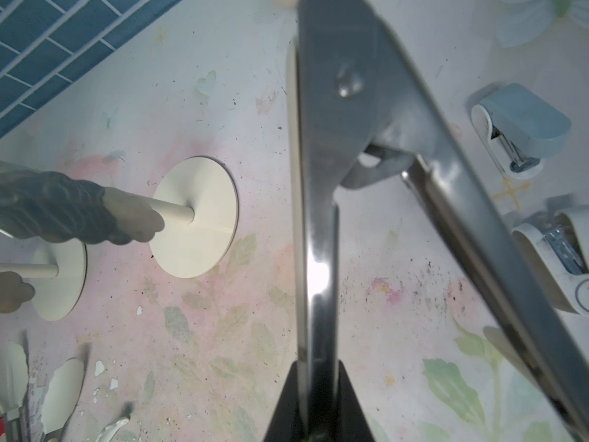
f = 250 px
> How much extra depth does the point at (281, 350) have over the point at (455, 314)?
About 0.056m.
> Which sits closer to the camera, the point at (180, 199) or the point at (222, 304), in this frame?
The point at (222, 304), it seems.
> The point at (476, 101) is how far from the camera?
It's roughly 0.210m from the lens.
